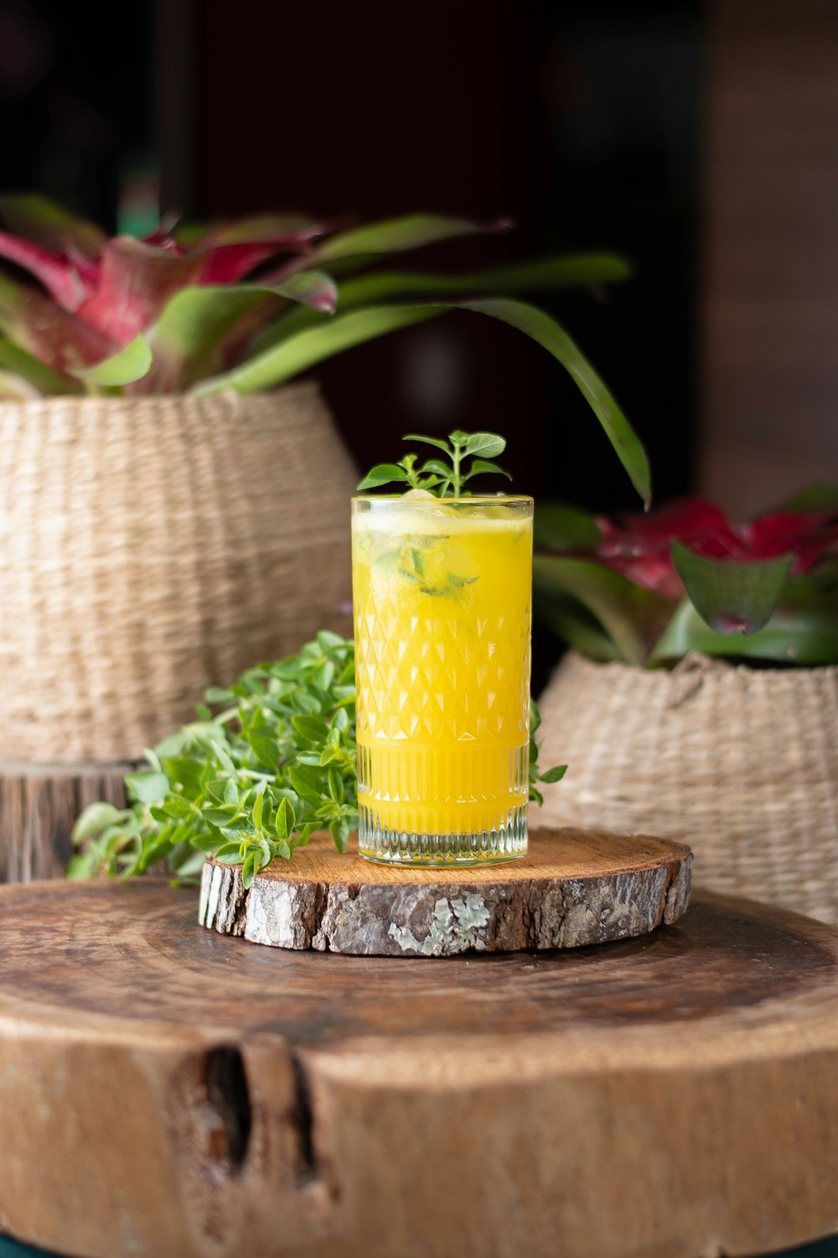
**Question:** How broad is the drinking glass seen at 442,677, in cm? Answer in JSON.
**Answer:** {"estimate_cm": 7.0}

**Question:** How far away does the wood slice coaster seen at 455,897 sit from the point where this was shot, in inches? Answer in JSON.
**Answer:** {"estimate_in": 36.6}

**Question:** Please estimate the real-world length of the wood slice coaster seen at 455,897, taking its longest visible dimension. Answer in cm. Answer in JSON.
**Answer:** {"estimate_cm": 19.5}

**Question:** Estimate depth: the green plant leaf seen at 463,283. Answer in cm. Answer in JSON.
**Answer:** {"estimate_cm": 125.0}

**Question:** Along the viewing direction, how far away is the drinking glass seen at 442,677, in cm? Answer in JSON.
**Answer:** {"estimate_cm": 96.2}

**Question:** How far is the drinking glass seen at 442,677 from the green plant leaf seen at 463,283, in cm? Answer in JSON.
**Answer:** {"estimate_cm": 35.2}

